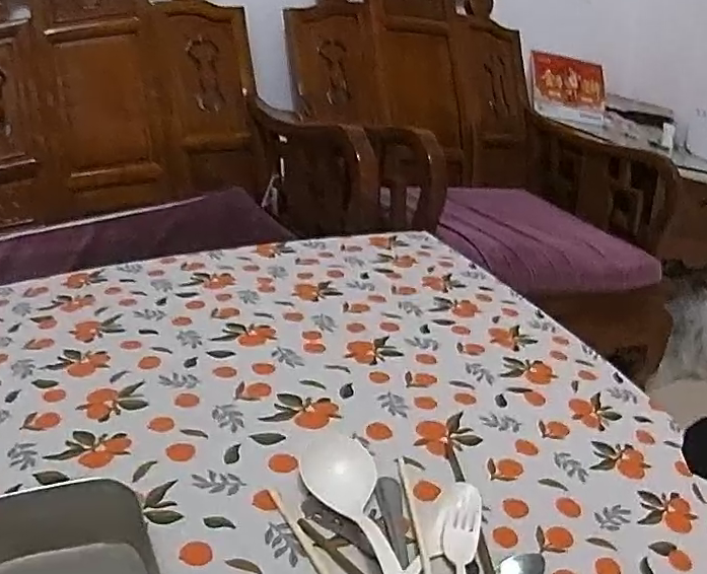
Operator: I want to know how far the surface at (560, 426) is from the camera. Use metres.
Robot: Estimated at 0.529 metres.
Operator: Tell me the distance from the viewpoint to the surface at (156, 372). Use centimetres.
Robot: I'd say 54.0 centimetres.
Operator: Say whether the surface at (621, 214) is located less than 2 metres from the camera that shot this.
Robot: Yes
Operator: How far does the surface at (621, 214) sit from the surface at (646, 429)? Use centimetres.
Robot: ~105.7 centimetres
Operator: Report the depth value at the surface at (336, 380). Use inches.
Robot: It's 21.9 inches away.
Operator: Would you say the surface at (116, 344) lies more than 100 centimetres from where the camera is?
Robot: No
